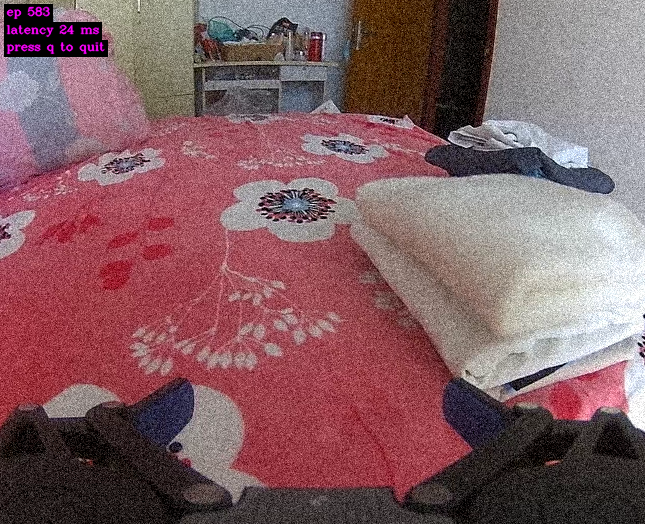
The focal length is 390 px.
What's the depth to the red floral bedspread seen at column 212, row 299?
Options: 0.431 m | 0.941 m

0.431 m

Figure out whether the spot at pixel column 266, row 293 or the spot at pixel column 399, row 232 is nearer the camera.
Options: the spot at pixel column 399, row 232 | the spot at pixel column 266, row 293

the spot at pixel column 399, row 232

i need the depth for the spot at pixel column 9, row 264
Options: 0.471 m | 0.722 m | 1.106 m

0.471 m

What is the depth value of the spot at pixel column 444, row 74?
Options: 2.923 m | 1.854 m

2.923 m

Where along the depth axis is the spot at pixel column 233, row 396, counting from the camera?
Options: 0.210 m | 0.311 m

0.311 m

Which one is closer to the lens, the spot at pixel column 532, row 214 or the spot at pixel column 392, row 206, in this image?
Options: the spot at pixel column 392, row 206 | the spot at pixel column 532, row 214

the spot at pixel column 532, row 214

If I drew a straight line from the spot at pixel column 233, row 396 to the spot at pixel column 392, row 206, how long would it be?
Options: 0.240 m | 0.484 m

0.240 m

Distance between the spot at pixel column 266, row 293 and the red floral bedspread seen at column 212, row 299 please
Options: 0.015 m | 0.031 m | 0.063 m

0.063 m

